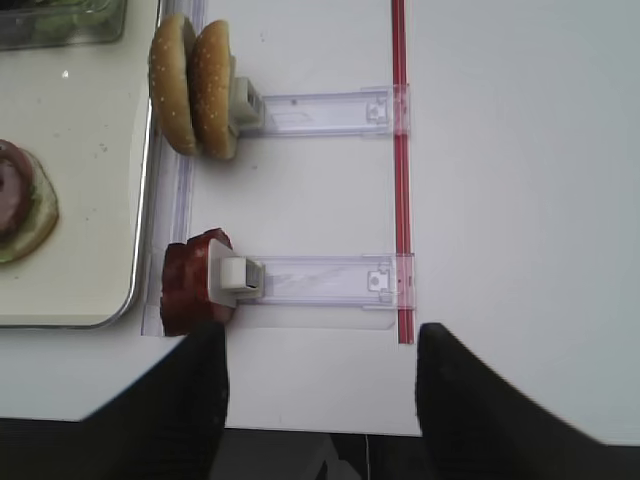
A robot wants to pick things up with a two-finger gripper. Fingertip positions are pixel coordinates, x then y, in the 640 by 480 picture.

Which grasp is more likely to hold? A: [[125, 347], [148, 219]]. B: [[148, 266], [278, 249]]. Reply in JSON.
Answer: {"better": "B", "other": "misses"}

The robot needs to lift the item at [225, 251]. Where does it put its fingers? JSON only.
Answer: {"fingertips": [[158, 283], [268, 280]]}

